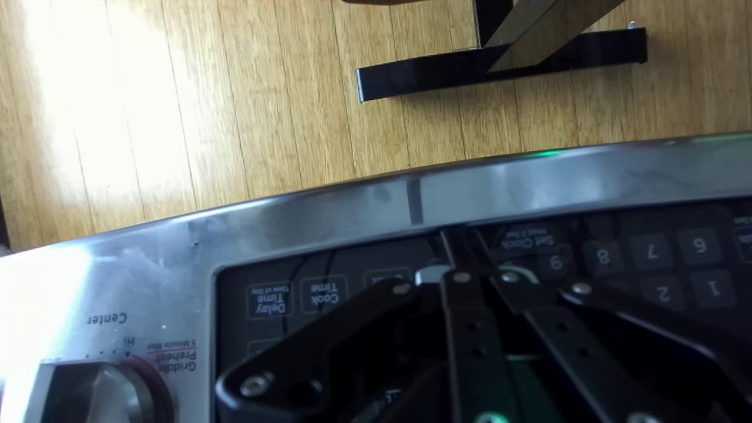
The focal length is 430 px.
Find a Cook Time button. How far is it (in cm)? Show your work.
Location: (325, 289)
Edges: (301, 296), (347, 291)
Size in pixels = √((347 - 301)² + (296 - 291)²) = 46 px
Physical size ≈ 1.9 cm
Distance = focal length · physical size / size in pixels = 430 · 1.9 / 46 = 17.8 cm
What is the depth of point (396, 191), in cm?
18.2
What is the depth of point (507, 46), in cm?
72.3
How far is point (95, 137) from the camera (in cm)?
110.2
